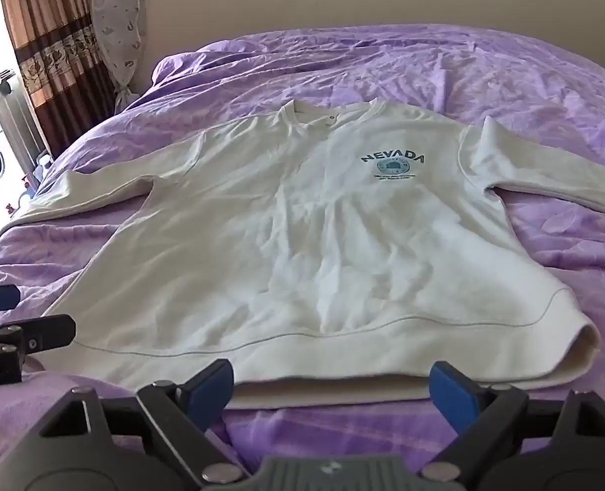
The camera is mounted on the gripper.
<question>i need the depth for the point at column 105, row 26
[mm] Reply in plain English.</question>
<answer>The range from the camera to the point at column 105, row 26 is 1620mm.</answer>
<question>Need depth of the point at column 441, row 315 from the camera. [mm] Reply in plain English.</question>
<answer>The point at column 441, row 315 is at a depth of 235mm.</answer>
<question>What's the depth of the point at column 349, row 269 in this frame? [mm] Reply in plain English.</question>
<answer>The camera depth at the point at column 349, row 269 is 358mm.</answer>
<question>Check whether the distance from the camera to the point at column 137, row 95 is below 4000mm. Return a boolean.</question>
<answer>true</answer>
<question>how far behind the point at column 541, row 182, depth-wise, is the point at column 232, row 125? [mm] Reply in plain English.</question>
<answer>The point at column 232, row 125 sits deeper in the scene than the point at column 541, row 182, by 247mm.</answer>
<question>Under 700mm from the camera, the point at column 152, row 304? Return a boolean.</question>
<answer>true</answer>
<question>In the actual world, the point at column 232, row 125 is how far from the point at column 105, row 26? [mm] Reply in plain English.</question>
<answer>The direct distance between the point at column 232, row 125 and the point at column 105, row 26 works out to 1719mm.</answer>
